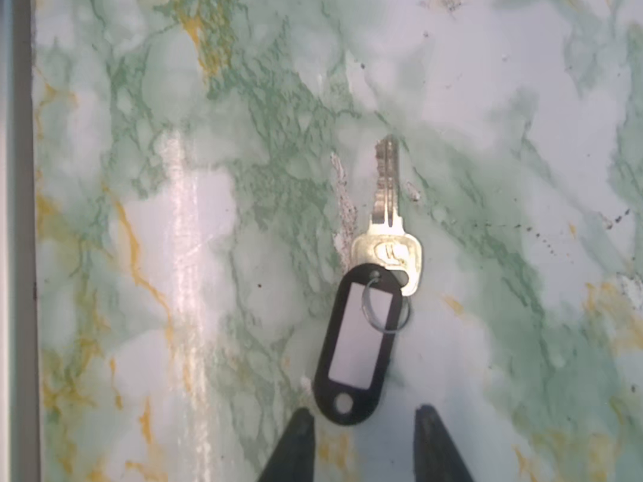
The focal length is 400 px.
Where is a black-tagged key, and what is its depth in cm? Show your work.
Pixel: (356, 348)
Edges: (326, 336), (390, 353)
Apparent span = √((390 - 326)² + (353 - 336)²) = 66 px
Real span ≈ 2.2 cm
Distance = focal length × real span / apparent span = 400 × 2.2 / 66 = 13.3 cm
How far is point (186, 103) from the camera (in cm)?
14.5
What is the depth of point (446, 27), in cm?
15.6
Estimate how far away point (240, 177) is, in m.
0.141
